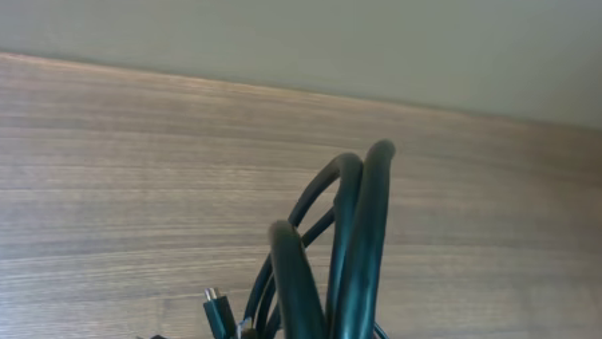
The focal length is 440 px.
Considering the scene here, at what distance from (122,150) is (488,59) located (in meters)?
0.470

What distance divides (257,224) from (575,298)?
378mm

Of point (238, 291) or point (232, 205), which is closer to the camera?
point (238, 291)

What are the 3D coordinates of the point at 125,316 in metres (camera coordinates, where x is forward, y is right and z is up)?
(0.349, -0.137, -0.116)

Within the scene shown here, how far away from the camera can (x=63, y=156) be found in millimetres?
428

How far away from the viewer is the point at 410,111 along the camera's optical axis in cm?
60.8

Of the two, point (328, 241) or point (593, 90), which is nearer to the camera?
point (328, 241)

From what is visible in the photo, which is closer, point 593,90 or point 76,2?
point 76,2

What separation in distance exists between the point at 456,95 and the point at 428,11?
0.158 meters

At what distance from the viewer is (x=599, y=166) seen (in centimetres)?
65.2

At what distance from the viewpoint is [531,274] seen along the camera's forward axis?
0.478 m

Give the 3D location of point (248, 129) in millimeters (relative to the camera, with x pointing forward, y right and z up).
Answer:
(509, -59, 46)

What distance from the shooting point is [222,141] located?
19.21 inches

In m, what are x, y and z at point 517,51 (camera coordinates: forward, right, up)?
(0.569, 0.294, 0.160)

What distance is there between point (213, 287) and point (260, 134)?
0.638 ft

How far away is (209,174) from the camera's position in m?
0.455

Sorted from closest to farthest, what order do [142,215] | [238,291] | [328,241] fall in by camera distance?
[238,291]
[142,215]
[328,241]

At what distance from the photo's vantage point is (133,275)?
0.371m

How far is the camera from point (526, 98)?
2.112 feet

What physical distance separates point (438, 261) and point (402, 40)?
0.900 ft

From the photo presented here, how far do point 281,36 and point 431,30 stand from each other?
185 mm

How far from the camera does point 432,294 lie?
0.428m

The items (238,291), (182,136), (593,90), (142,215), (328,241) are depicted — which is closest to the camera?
(238,291)
